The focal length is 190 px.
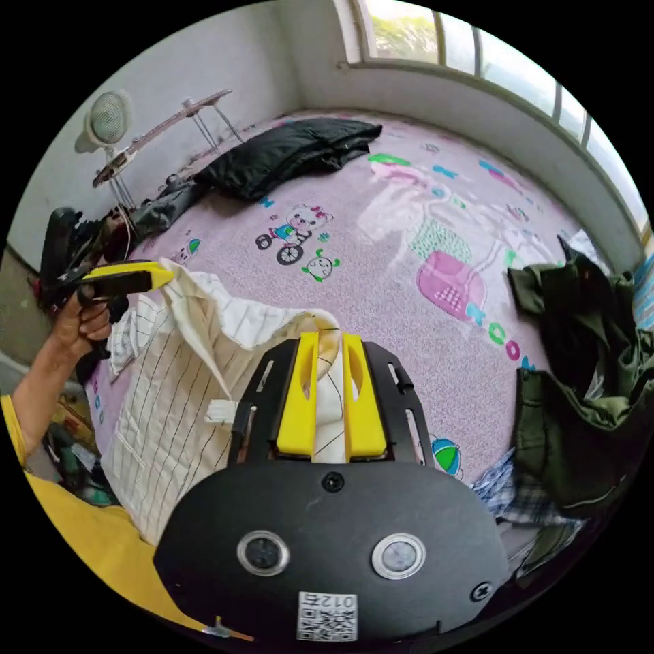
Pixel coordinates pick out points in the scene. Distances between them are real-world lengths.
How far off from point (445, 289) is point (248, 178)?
0.464m

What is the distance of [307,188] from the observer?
0.377 metres

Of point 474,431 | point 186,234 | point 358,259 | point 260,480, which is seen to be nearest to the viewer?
point 260,480

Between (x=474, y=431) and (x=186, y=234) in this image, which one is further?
(x=186, y=234)

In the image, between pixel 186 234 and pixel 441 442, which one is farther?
pixel 186 234

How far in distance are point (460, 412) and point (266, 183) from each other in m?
0.567

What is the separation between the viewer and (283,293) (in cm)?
28.3

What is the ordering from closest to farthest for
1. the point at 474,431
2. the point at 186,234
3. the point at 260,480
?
the point at 260,480
the point at 474,431
the point at 186,234

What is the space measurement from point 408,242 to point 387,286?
0.106 metres

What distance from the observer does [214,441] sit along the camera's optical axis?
0.693ft

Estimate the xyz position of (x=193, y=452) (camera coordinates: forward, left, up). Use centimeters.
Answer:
(20.7, 20.1, -17.5)

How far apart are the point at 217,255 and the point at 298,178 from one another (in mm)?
294

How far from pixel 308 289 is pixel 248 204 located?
1.045 ft

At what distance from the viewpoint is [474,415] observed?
0.200 metres

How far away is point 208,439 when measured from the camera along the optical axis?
213mm

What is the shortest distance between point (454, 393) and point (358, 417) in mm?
215

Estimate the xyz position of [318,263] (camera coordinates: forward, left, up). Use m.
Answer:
(0.296, 0.017, 0.114)

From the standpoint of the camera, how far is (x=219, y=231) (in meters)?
0.363

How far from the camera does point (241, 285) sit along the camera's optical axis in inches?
11.83

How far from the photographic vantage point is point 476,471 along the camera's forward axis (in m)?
0.173

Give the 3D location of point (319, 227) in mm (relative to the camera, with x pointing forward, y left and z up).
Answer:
(324, 19, 199)

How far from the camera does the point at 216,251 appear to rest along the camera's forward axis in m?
0.340

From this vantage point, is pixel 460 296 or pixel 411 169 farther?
pixel 411 169
